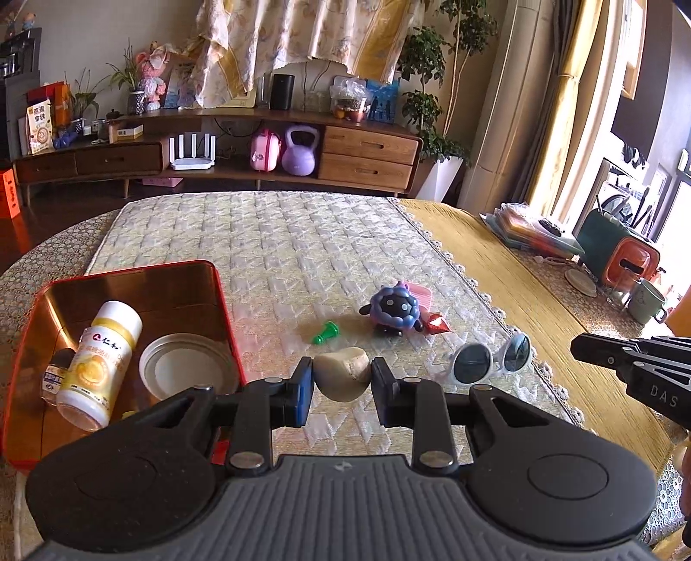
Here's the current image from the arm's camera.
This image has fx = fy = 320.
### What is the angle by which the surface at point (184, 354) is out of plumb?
79°

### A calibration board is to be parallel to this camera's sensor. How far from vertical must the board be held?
35°

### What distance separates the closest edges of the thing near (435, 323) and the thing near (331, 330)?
0.090m

